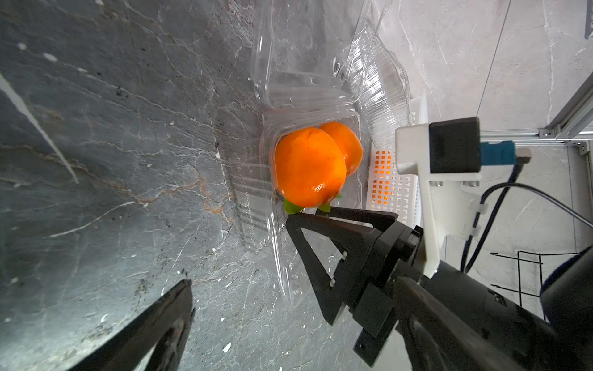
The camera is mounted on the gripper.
How wide is the orange seen at x=309, y=159 where the fingers would close on it?
(1) 85 millimetres
(2) 59 millimetres
Answer: 2
